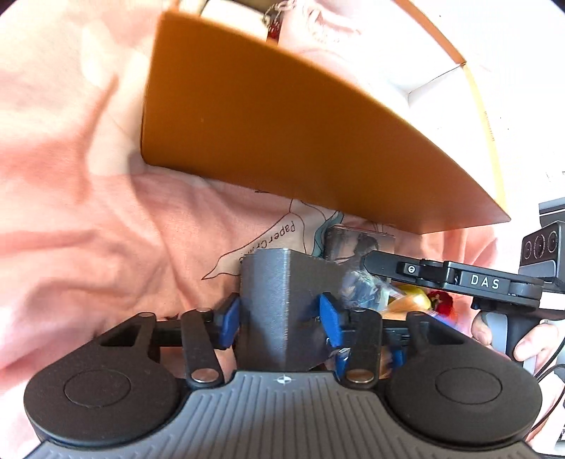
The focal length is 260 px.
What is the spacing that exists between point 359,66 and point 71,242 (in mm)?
228

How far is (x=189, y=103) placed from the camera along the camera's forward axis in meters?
0.085

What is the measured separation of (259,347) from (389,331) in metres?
0.068

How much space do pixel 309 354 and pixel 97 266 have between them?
0.116 m

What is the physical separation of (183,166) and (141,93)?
0.183ft

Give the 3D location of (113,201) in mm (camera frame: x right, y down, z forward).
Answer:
(-82, -17, 107)

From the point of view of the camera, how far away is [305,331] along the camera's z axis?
134mm

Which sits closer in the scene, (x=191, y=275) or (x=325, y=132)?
(x=325, y=132)

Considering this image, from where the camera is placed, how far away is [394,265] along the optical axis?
0.153m

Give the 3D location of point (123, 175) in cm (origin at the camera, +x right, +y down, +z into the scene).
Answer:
(-8.2, -3.1, 11.5)

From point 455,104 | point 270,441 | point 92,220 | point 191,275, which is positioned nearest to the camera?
point 270,441

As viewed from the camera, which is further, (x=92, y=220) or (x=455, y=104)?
(x=455, y=104)

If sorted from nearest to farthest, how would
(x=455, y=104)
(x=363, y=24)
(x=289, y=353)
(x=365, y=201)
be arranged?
(x=289, y=353) → (x=365, y=201) → (x=363, y=24) → (x=455, y=104)

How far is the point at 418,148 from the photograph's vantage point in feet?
0.326

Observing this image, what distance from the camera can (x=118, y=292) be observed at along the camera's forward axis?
9.3 cm

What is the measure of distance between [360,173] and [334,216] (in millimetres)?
81

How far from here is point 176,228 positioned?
141mm

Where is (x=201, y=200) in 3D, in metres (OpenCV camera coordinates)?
(-0.049, -0.021, 0.153)

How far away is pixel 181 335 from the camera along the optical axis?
0.081 metres

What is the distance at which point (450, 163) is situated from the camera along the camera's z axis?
0.348 ft

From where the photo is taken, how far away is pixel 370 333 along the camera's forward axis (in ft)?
0.269

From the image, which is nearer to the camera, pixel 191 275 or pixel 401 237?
pixel 191 275

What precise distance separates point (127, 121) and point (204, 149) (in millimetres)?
53
